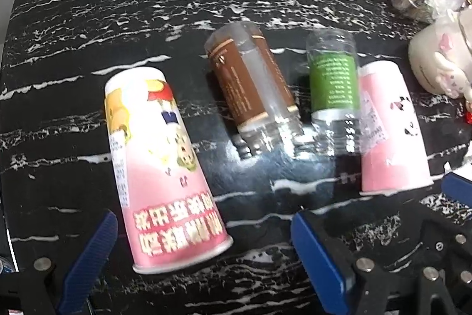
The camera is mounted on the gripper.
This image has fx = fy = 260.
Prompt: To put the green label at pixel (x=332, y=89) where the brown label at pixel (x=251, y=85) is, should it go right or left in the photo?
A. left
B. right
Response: A

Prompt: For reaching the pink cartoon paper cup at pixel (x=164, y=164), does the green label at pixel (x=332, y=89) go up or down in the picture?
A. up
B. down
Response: B

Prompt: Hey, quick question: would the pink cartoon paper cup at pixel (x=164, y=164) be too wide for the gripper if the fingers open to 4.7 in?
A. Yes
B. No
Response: B

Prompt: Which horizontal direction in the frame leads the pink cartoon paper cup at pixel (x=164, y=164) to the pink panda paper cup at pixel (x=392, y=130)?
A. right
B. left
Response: A

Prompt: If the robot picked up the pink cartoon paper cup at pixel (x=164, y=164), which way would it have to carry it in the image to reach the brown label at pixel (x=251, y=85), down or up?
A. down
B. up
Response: B

